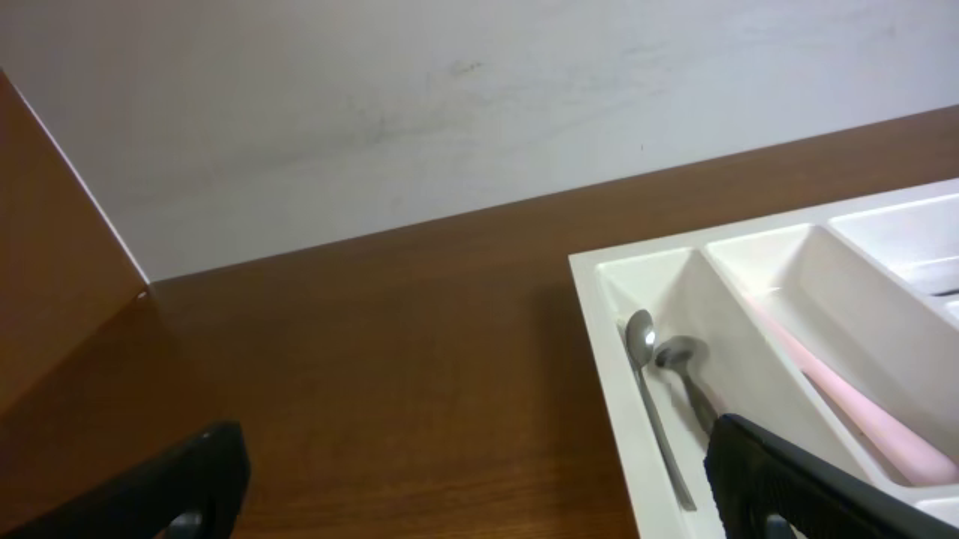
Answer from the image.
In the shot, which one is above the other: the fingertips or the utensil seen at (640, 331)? the utensil seen at (640, 331)
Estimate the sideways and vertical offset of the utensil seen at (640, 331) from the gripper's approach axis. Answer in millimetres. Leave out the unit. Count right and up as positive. (+107, -108)
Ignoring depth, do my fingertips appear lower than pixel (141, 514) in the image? no
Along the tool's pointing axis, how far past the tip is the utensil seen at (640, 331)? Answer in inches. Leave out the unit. 8.1
